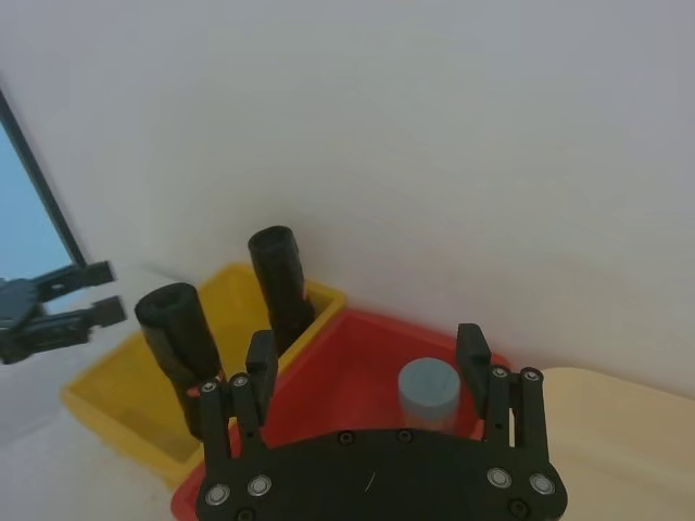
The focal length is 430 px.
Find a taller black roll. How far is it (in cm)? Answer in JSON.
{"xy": [169, 314], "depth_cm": 33.9}
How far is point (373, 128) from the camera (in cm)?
36.1
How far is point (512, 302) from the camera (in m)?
0.38
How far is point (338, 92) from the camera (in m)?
0.36
